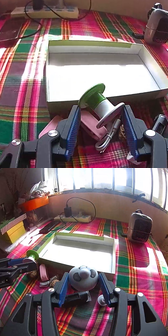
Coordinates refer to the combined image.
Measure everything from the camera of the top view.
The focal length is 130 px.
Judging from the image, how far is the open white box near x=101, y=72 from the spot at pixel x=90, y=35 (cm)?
15.4 centimeters
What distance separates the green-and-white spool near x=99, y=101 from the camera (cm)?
11.5 centimeters
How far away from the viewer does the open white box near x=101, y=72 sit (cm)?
25.9 centimeters
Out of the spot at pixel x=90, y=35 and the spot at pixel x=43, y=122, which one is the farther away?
The spot at pixel x=90, y=35
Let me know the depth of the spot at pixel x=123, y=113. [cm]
10.7 centimeters
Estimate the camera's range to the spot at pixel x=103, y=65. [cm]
27.3 centimeters
